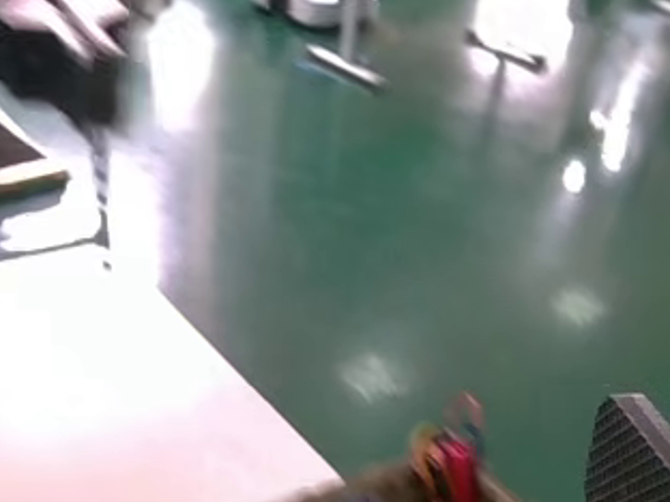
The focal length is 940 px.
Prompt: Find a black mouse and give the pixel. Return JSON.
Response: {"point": null}

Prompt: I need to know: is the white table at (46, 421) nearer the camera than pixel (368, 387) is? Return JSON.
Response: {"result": true}

